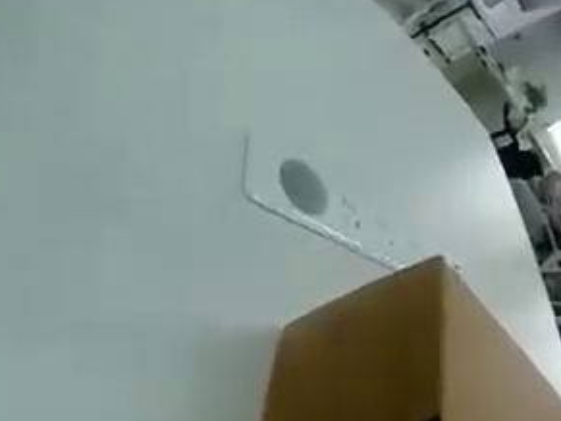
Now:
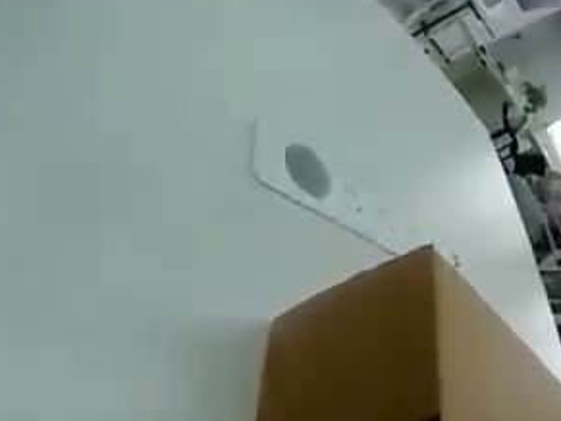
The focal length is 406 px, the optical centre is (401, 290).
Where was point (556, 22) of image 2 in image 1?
[556, 21]
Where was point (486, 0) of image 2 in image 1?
[486, 1]
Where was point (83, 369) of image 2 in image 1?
[74, 405]
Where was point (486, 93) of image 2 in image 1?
[487, 94]
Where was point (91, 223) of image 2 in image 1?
[77, 250]
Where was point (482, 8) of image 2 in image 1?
[482, 8]
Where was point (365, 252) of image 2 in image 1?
[363, 268]
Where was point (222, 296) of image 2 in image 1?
[215, 322]
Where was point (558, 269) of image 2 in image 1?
[559, 270]
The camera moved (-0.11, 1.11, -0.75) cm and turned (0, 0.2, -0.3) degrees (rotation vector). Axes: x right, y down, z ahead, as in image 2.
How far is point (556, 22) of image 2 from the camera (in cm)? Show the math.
Same point in image 1: (556, 21)
Lens distortion: too large to triangulate
Depth by eye ≈ 536.2 cm
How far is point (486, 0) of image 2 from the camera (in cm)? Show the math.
Same point in image 1: (486, 1)
Lens distortion: too large to triangulate
Depth by eye ≈ 273.1 cm
